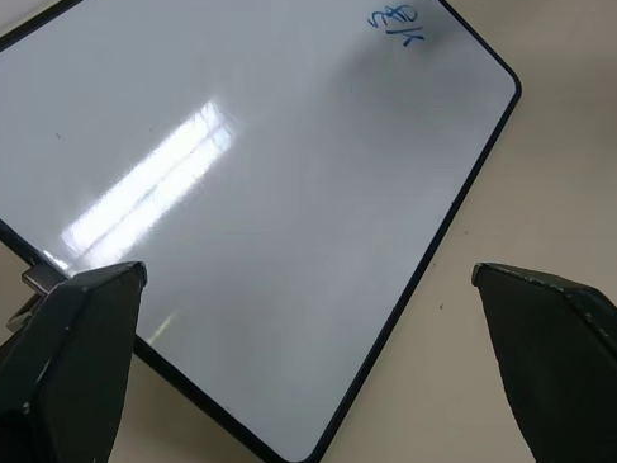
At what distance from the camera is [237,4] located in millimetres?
249

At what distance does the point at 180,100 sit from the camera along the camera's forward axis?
21.6cm

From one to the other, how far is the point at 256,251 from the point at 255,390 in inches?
2.20

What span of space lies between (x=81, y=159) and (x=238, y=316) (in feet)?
0.28

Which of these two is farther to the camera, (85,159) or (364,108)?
(364,108)

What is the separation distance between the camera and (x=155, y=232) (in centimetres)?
19.2

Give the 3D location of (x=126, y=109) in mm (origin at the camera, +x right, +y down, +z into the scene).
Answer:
(-76, -51, 203)

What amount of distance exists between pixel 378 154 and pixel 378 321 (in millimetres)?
86

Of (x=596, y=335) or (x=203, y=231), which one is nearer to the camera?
(x=596, y=335)

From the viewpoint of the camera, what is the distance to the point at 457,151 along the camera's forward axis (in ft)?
0.94

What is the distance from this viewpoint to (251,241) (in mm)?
211

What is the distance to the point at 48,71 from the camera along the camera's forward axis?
19.2 cm

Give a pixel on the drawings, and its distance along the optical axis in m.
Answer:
(406,22), 0.302 m

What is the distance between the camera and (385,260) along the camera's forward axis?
240 millimetres

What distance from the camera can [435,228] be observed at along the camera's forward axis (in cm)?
26.0

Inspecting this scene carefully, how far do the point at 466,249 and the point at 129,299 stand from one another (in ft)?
0.64

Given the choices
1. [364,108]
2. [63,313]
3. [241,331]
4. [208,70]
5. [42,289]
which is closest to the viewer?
[63,313]

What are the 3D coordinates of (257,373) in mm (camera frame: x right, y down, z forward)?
(-20, 55, 194)
